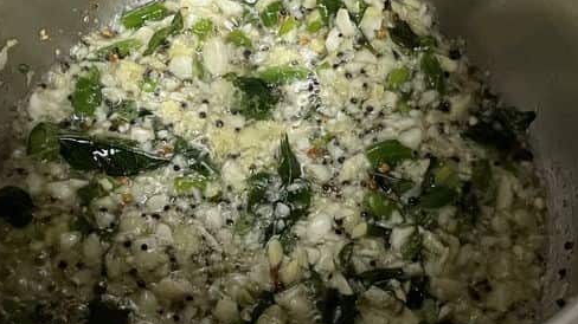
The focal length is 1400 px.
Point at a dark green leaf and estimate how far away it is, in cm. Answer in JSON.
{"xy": [107, 155], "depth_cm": 46.6}
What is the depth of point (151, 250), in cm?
44.9
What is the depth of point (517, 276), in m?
0.44
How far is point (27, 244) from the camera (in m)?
0.45
